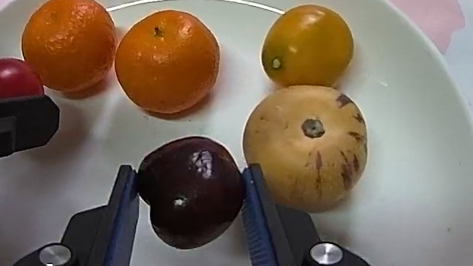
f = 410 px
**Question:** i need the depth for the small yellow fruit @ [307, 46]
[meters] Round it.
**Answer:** 0.16 m, roughly.

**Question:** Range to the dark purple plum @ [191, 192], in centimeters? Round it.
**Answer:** 11 cm, roughly.

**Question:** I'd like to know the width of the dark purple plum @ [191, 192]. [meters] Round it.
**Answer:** Maybe 0.03 m.

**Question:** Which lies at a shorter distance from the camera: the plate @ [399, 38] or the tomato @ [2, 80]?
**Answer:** I'd say the tomato.

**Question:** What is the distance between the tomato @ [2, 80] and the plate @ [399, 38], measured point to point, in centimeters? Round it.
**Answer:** It's about 16 cm.

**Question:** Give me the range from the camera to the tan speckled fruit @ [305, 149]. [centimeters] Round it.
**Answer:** Around 13 cm.

